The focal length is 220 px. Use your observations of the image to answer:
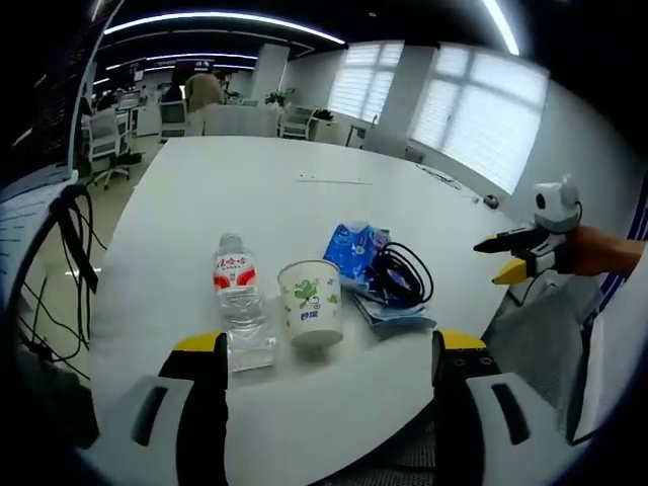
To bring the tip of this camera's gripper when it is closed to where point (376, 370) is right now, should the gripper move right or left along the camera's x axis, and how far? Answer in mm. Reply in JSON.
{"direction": "right", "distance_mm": 54}

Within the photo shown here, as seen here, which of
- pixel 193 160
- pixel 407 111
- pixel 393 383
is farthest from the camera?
pixel 407 111

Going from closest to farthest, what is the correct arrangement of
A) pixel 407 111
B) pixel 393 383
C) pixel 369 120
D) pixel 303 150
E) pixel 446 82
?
1. pixel 393 383
2. pixel 303 150
3. pixel 446 82
4. pixel 407 111
5. pixel 369 120

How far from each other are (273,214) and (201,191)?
18.4cm

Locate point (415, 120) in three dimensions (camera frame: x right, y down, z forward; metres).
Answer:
(1.243, -1.761, 2.579)

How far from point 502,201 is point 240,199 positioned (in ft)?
6.826

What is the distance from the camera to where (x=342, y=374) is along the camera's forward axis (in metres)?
0.194

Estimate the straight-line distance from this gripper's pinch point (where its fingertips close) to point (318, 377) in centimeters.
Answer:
10.7

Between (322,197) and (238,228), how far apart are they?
9.72 inches

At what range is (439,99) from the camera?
2190 mm

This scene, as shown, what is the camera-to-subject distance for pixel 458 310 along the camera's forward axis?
318 mm

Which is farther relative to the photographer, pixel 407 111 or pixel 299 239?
pixel 407 111

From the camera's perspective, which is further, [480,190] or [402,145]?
[480,190]

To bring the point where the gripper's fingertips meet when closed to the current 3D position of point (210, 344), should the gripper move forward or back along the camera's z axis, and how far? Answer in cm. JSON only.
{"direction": "back", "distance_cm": 4.3}

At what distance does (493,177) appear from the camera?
1913 millimetres

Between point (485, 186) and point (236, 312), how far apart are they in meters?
2.793

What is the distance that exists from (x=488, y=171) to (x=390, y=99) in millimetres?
1905

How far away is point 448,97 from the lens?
2082 millimetres

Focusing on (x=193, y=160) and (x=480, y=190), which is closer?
(x=193, y=160)

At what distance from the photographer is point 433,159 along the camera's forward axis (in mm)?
2516

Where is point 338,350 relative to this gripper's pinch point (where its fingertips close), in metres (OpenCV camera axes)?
(0.012, 0.071, 0.093)

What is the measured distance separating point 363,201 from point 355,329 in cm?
40.5

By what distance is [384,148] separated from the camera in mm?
1801

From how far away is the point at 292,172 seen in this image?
626mm

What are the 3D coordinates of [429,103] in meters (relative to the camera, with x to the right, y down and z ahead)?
(1.412, -1.960, 2.329)

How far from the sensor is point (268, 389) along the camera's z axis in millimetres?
161

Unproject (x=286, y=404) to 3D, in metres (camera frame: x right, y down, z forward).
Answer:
(-0.041, 0.151, 0.153)
